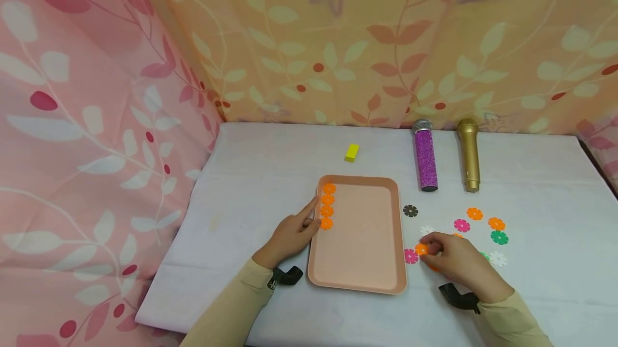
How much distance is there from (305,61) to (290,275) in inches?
20.06

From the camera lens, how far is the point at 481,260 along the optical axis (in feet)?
1.260

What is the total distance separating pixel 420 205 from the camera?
54.0cm

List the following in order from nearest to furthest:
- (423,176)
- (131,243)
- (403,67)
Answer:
1. (131,243)
2. (403,67)
3. (423,176)

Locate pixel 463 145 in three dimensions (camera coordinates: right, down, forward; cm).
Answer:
(40.6, -8.2, 59.6)

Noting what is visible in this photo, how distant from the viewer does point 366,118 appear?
65.3 cm

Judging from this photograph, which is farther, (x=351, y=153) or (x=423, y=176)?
(x=351, y=153)

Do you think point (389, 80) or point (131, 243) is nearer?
point (131, 243)

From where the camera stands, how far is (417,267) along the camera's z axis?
46.6cm

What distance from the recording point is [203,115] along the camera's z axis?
1.967 ft

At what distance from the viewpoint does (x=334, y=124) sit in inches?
27.74

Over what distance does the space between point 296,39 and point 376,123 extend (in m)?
0.328

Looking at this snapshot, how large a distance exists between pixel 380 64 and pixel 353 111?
167mm

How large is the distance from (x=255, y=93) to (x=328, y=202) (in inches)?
14.86

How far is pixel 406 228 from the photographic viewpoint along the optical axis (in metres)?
0.514

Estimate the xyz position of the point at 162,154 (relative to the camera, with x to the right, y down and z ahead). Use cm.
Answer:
(-32.0, -4.7, 49.1)

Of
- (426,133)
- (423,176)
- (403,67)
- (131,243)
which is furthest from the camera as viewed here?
(426,133)

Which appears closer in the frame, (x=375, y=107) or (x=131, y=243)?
(x=131, y=243)

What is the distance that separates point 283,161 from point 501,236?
0.546 meters

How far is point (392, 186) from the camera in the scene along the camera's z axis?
531 millimetres

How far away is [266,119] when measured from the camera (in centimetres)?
71.4

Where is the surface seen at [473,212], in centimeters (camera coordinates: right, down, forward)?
(37.6, 9.8, 51.9)

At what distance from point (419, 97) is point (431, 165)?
0.202 metres
